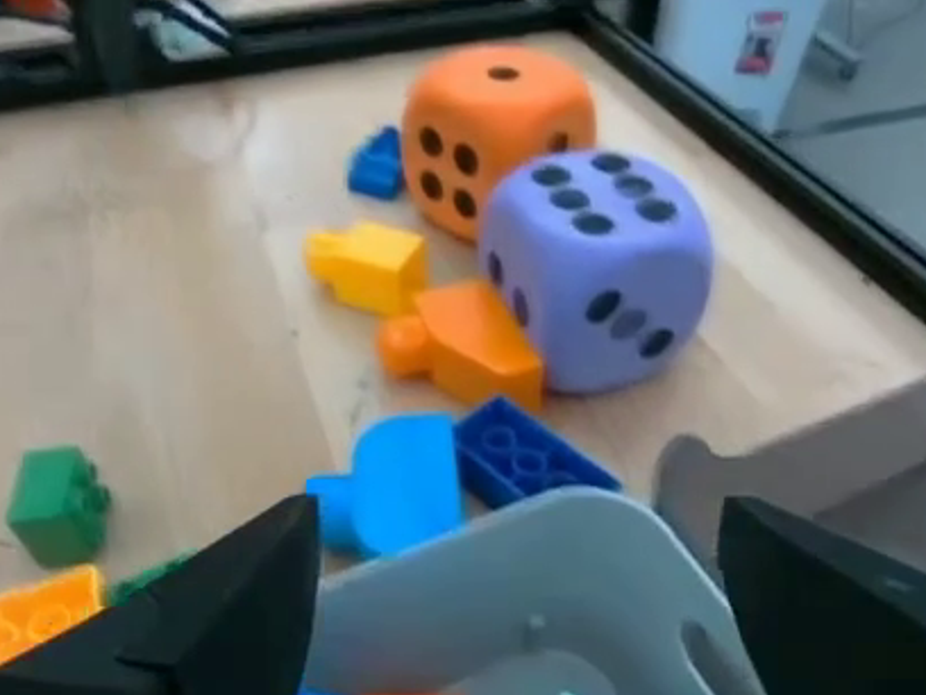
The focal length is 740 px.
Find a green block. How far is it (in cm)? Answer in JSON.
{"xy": [60, 498], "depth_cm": 25.6}
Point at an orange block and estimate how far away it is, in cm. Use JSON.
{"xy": [459, 341], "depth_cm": 31.0}
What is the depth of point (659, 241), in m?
0.283
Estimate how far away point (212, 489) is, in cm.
29.2
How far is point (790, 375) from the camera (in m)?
0.337
